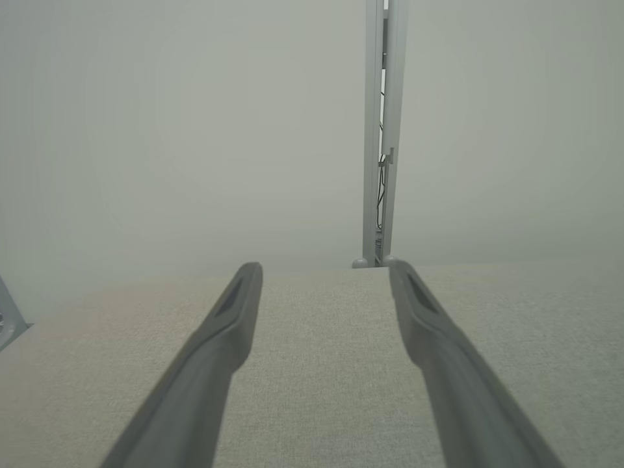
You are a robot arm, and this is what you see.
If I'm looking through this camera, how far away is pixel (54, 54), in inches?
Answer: 25.6
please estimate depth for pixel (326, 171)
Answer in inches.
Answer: 28.1
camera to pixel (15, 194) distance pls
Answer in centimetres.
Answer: 77.0
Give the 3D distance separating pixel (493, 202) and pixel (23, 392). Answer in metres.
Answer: 0.859
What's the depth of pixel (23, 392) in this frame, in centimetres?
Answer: 30.8
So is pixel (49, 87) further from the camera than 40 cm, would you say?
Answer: yep
